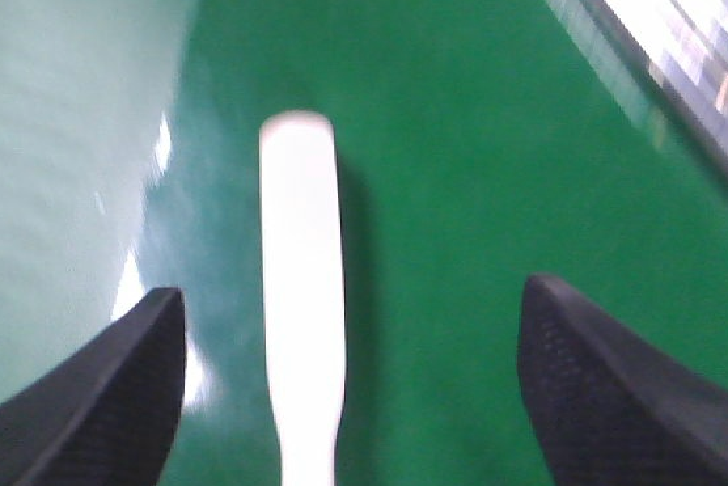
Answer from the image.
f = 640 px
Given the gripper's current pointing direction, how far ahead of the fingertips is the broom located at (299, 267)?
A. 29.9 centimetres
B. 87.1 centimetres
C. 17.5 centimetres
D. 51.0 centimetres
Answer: C.
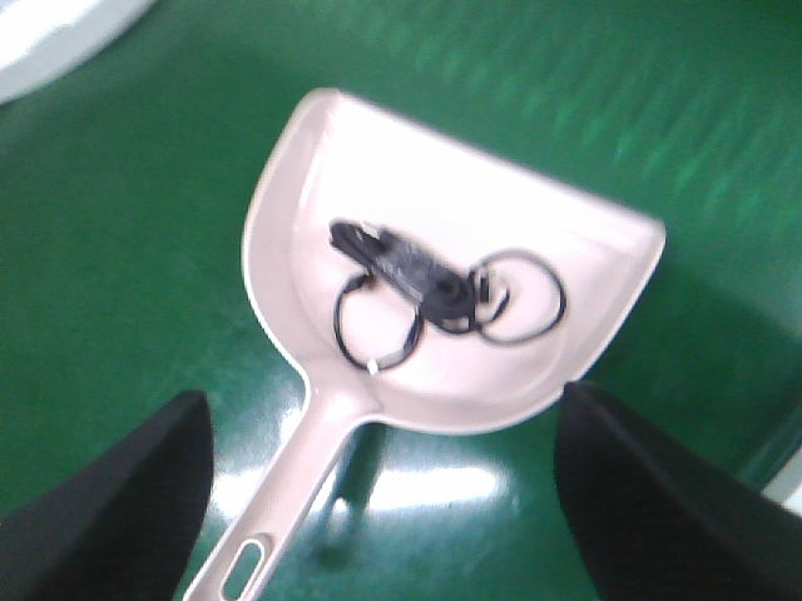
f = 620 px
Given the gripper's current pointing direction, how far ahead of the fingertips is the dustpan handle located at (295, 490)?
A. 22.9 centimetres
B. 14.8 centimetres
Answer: B.
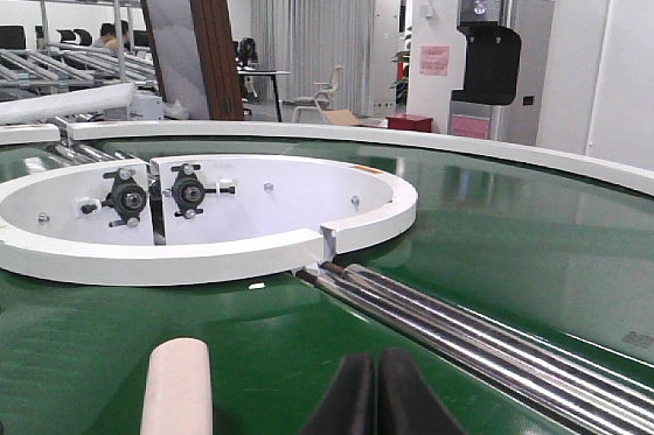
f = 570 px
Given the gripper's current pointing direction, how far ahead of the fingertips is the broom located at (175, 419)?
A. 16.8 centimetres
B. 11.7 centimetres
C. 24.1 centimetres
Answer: A.
